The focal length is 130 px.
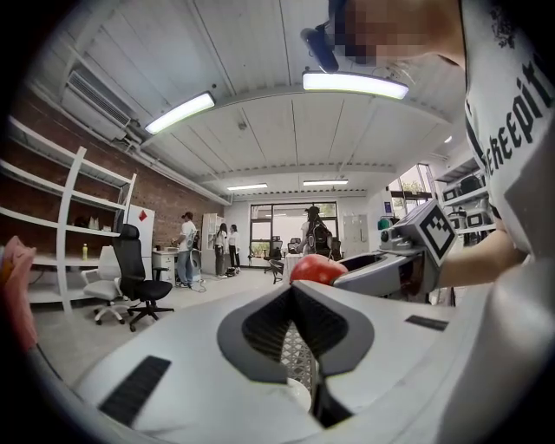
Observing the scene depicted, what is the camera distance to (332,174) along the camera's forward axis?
10.914ft

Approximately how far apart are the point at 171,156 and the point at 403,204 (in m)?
7.913

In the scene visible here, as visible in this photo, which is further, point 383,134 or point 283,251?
point 283,251

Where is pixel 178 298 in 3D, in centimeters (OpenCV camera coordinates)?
(-166.3, 127.7, 149.2)

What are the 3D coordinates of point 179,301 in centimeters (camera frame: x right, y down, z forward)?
(-159.0, 127.1, 143.1)

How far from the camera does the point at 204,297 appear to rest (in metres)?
1.773

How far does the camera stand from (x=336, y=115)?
1.549m

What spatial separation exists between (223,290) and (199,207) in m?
2.544

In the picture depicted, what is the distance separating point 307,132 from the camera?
6.345 ft

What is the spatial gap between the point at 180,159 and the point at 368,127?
380.1 centimetres

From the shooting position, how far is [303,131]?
6.286 feet

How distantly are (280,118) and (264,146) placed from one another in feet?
2.325

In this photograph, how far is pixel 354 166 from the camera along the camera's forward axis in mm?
2796

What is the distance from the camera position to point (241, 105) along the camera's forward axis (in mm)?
1200

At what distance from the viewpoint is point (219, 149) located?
7.413 ft

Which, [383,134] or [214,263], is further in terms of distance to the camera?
[214,263]

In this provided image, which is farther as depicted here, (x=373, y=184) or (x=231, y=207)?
(x=231, y=207)

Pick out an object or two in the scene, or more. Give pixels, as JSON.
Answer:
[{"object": "apple", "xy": [316, 266]}]
